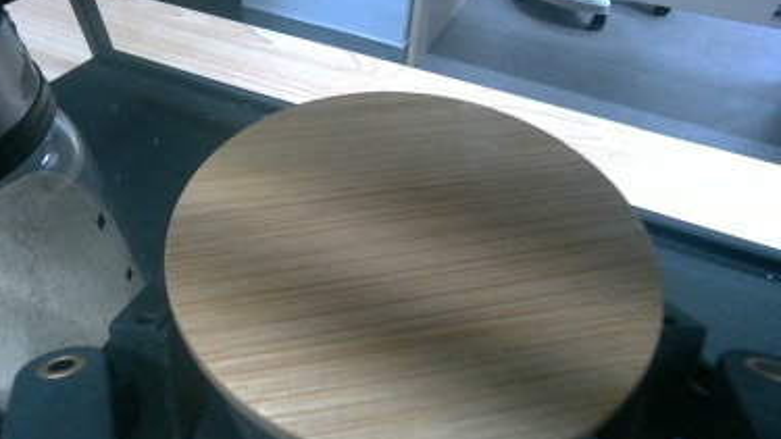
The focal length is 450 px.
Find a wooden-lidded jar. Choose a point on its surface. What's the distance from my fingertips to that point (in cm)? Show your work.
Where the fingertips would meet: at (375, 264), depth: about 11.2 cm
Wooden-lidded jar: at (413, 277), depth: about 6.9 cm
Forward = object depth - fingertip depth = 6.9 - 11.2 = -4.3 cm
Right of the fingertips: about 0.2 cm
Down from the fingertips: about 0.0 cm
Distance = sqrt(forward^2 + right^2 + down^2) = sqrt((-4.3)^2 + 0.2^2 + 0.0^2) = 4.3 cm
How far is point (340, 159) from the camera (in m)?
0.086
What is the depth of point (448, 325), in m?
0.064
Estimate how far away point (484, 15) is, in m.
1.729
